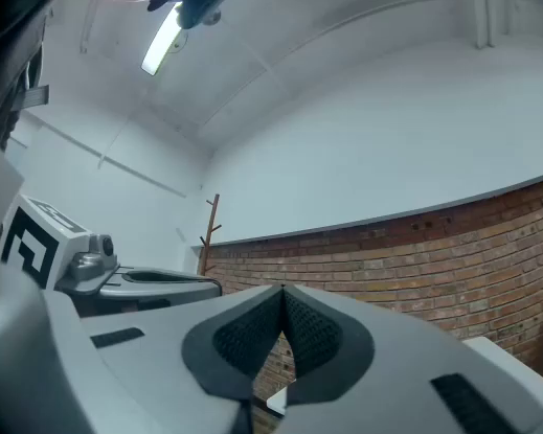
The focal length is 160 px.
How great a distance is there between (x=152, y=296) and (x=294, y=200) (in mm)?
1073

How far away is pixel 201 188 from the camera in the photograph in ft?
7.89

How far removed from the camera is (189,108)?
6.244 feet

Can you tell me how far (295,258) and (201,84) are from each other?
2.31 m

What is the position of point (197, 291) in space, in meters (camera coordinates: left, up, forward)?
(0.064, -0.063, 0.124)

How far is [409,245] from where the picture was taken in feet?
2.19

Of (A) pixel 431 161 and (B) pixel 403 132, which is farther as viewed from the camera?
(B) pixel 403 132

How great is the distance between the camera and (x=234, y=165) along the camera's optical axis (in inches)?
75.42

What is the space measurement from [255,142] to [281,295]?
1.94 metres

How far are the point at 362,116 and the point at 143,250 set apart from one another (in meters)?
2.59

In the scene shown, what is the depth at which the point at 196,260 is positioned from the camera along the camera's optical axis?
6.720 ft

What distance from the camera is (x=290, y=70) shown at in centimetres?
138.4

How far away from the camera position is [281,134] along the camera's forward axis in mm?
1504

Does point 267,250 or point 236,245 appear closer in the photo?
point 267,250

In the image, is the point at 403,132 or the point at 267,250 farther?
the point at 267,250

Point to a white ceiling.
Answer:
(298, 10)

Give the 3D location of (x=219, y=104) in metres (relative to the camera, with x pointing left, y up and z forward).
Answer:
(0.740, 1.525, 1.849)

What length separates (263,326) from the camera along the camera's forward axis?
8.4cm
